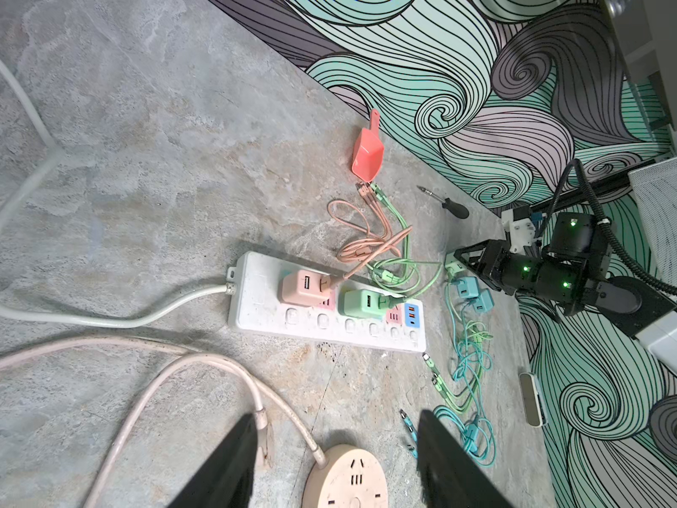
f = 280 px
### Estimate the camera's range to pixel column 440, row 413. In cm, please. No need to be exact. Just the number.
46

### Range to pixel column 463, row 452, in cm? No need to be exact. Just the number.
7

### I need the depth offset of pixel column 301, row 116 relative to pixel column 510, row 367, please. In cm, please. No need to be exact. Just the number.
-20

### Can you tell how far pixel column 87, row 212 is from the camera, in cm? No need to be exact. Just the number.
25

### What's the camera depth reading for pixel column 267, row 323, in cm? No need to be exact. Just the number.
30

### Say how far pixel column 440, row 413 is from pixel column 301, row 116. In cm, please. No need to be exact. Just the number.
50

